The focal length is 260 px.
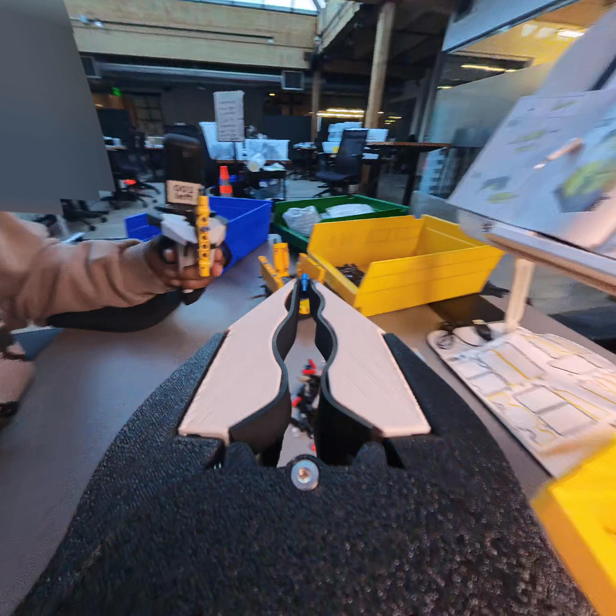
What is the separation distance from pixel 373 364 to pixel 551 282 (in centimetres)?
282.9

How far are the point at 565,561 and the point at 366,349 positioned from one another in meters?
0.21

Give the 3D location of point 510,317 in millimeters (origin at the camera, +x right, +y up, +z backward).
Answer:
(267, -13, -340)

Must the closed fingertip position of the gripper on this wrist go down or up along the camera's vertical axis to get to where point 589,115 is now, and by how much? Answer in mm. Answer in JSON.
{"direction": "up", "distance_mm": 160}

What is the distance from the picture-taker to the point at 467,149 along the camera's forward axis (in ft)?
15.49

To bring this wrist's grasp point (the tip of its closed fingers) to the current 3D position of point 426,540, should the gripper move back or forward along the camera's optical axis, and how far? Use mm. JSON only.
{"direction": "back", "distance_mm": 109}

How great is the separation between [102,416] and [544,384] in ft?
1.55

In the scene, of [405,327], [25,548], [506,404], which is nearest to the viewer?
[25,548]

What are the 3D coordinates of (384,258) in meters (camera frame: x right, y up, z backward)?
(0.180, 0.116, -0.608)

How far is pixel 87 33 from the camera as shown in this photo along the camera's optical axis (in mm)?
4914

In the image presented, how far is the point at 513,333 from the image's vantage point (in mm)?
346

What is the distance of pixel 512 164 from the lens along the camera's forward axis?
0.937ft

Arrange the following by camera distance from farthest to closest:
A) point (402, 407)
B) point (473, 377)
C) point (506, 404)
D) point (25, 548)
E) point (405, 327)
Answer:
point (405, 327)
point (473, 377)
point (506, 404)
point (25, 548)
point (402, 407)

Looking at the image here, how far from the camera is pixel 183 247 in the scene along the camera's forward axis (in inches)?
11.01

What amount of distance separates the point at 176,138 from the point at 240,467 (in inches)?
14.57

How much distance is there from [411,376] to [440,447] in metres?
0.02

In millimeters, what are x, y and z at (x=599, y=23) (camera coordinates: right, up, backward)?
(286, 279, -254)

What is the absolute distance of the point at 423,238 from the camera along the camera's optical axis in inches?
23.84

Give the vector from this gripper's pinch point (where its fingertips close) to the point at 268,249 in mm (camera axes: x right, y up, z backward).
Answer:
(-103, 137, -522)

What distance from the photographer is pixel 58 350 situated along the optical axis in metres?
0.34

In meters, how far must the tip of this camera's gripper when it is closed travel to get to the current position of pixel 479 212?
0.27

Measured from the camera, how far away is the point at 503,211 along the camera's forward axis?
0.28 meters

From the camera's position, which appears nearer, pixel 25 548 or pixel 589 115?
pixel 25 548

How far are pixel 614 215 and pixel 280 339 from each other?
280mm

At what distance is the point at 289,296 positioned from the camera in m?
0.12

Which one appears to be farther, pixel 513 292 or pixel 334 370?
pixel 513 292
